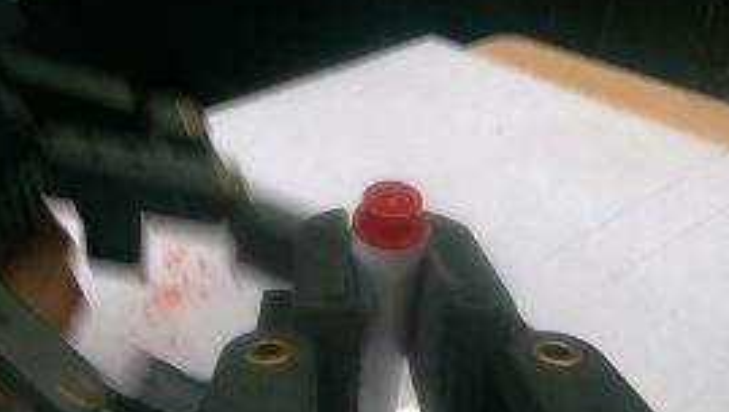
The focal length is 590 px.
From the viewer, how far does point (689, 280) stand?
276 millimetres

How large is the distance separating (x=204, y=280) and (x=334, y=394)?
9.03 inches

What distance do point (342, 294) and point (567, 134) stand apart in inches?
13.83

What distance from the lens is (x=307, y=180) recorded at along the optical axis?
36.4cm

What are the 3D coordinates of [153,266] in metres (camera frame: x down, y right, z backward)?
(0.032, -0.111, -0.300)

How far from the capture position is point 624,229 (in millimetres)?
310

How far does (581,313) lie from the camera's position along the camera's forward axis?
0.26m

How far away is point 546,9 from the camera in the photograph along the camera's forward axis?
136.5cm

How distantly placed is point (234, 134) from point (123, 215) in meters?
0.27

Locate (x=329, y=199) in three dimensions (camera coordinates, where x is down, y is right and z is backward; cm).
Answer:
(-0.4, -2.1, -34.7)

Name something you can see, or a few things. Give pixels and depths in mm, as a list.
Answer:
- red-capped marker [380,313]: 91 mm

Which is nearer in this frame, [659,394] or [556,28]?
[659,394]

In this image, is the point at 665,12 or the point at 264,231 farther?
the point at 665,12

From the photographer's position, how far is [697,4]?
1.44 meters

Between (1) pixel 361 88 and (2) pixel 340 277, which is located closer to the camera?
(2) pixel 340 277

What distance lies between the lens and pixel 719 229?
308 mm

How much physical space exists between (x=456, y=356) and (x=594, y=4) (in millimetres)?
1471

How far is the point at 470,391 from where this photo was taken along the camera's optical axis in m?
0.08
